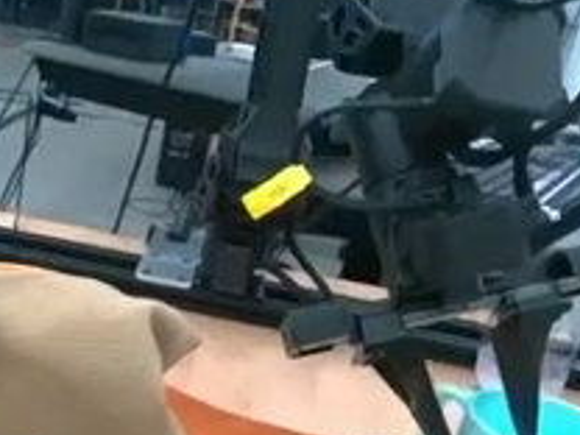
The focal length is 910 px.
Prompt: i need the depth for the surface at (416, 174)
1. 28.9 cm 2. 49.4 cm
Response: 2. 49.4 cm

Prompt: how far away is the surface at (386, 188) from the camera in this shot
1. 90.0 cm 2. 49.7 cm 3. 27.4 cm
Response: 2. 49.7 cm

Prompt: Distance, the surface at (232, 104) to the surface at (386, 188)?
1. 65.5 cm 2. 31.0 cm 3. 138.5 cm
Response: 1. 65.5 cm

